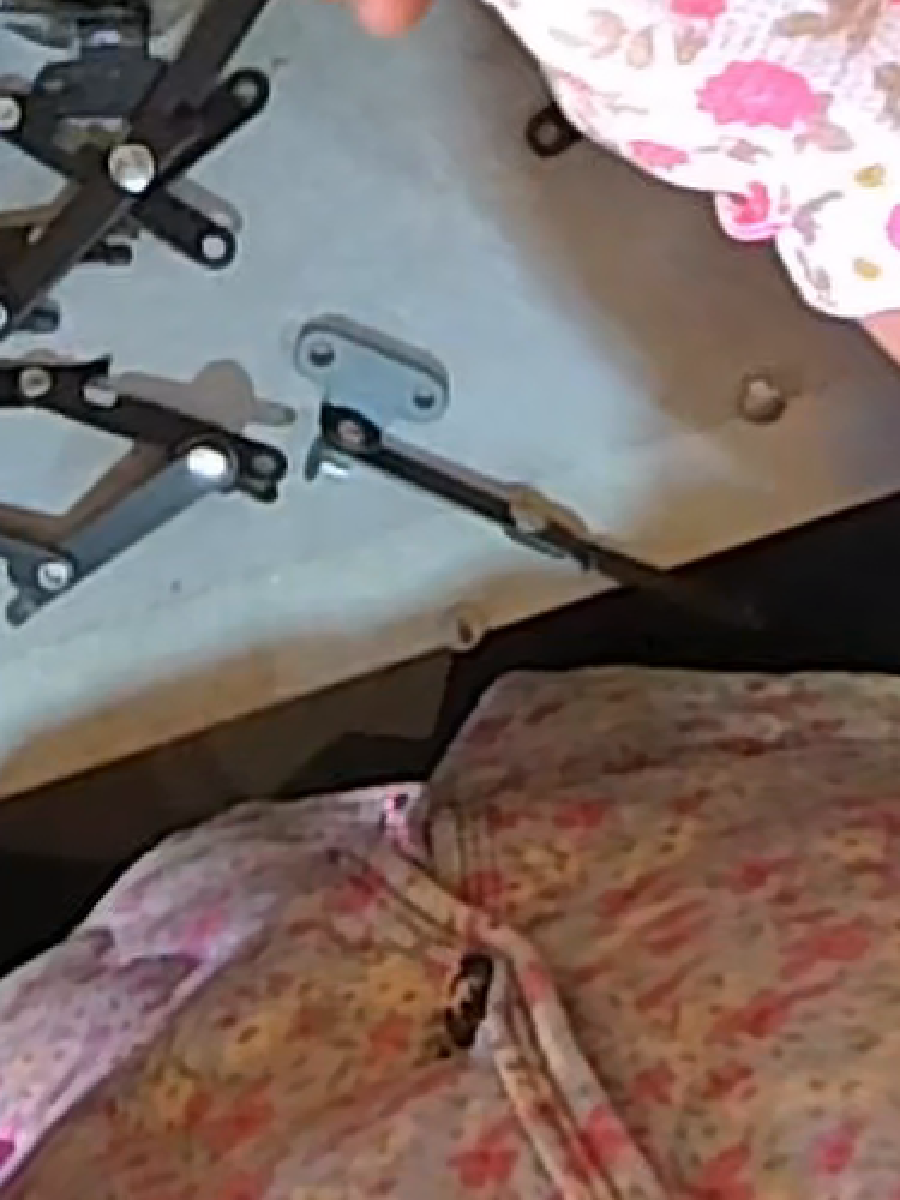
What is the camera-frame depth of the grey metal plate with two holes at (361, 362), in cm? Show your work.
Edge pixels: (291, 342), (448, 407)
Actual size parallel to the image plane ≈ 3.2 cm
Size in pixels = √((448 - 291)² + (407 - 342)²) = 170 px
Focal length ≈ 1880 px
Depth = focal length × actual size / size in pixels = 1880 × 3.2 / 170 = 35.4 cm
